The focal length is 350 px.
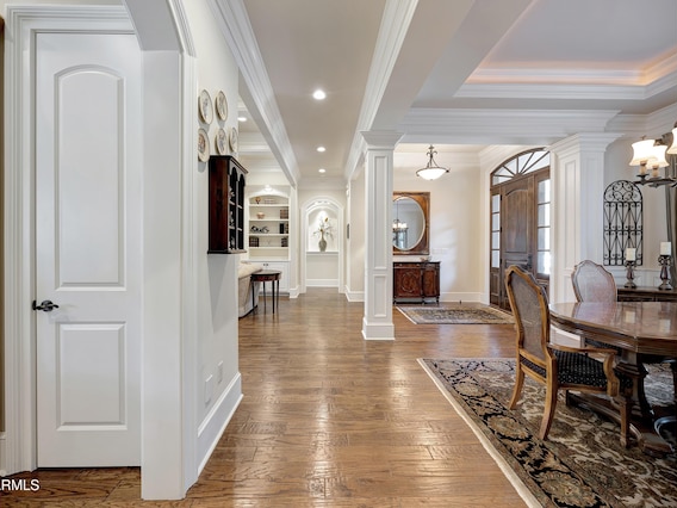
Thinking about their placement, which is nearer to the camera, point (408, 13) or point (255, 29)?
point (408, 13)

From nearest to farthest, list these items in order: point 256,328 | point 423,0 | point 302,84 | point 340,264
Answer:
point 423,0 → point 302,84 → point 256,328 → point 340,264

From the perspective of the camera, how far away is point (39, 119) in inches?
68.7

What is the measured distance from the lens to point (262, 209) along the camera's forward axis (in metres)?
8.58

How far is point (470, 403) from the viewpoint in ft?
8.62

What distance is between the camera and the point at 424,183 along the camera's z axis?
766 centimetres

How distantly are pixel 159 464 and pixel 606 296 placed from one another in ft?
11.9

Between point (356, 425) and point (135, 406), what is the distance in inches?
52.2

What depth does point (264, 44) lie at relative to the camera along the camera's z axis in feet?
9.87

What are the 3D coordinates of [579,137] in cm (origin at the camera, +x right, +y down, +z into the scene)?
(292, -141, 434)

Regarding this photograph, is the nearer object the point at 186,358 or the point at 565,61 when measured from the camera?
the point at 186,358

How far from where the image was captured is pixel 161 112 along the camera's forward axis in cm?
155

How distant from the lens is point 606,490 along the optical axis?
1708 millimetres

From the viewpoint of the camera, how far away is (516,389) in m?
2.53

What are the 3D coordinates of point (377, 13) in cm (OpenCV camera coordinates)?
(28, -177, 258)

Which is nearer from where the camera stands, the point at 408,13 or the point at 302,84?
the point at 408,13

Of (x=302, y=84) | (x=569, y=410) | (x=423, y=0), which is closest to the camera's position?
(x=423, y=0)

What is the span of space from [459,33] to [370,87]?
1133mm

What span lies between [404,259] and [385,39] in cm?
529

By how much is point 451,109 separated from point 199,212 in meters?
3.56

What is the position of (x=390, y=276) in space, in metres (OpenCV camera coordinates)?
(0.65, 0.28, 4.42)

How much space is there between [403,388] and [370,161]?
2.72m

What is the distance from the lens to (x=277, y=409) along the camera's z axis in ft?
8.18
